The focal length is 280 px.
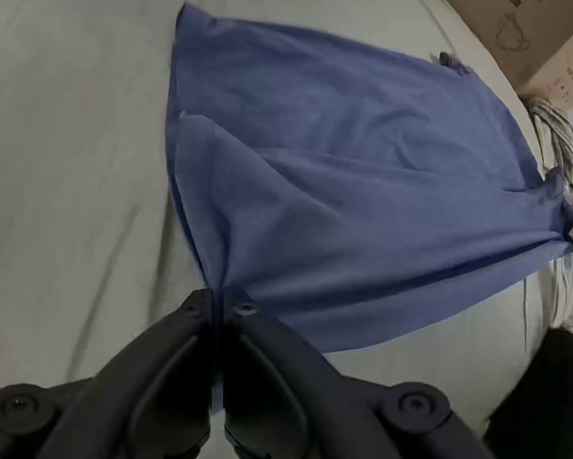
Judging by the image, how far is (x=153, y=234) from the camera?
16.6cm

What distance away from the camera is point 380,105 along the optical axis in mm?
285

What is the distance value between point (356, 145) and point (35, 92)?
11.56 inches

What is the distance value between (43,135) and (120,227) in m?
0.100

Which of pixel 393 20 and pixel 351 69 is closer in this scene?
pixel 351 69

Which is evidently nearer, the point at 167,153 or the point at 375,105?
the point at 167,153

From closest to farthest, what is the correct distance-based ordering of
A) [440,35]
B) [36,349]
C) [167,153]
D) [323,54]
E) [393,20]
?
[36,349] → [167,153] → [323,54] → [393,20] → [440,35]

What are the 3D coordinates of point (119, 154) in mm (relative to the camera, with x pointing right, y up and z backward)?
(-116, 50, -168)

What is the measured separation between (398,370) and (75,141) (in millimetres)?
315

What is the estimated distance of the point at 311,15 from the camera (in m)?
0.305

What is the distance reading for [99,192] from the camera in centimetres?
15.7

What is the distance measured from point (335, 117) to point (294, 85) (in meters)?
0.050

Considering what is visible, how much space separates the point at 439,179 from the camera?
29.0cm

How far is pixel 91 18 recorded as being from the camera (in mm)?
184

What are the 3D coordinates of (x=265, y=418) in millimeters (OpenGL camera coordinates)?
(-3, -58, -76)

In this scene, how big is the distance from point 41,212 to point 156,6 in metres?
0.254

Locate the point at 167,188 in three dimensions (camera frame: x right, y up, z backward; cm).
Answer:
(-8.0, 2.6, -17.6)

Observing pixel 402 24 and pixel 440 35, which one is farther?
pixel 440 35

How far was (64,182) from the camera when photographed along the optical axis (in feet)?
0.483

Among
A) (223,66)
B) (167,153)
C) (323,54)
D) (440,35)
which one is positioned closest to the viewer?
(167,153)

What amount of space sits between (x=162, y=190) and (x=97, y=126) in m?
0.074

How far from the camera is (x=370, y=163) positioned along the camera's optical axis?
0.824ft

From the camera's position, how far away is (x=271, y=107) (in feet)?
0.759
